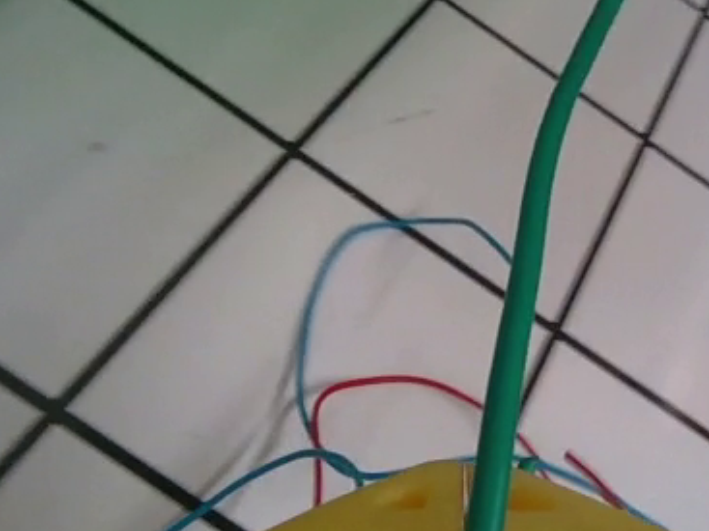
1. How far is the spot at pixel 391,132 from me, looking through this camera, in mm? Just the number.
254
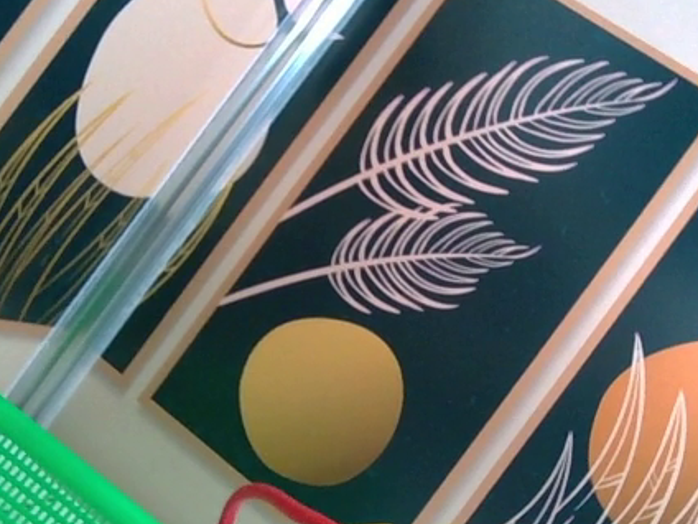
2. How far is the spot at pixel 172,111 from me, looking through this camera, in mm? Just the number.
674
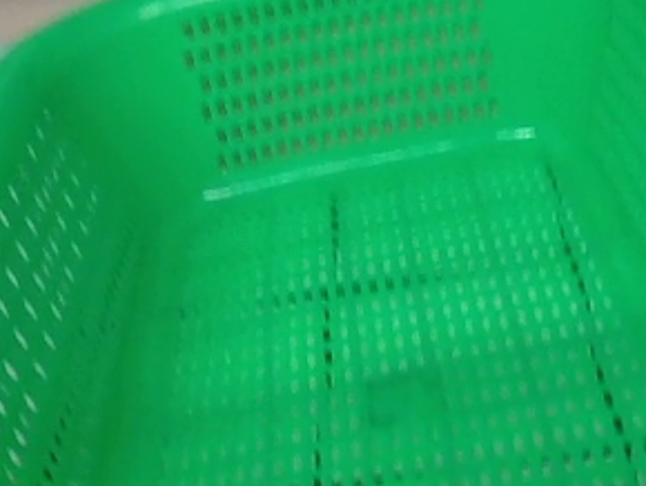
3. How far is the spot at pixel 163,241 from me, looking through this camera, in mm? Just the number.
404
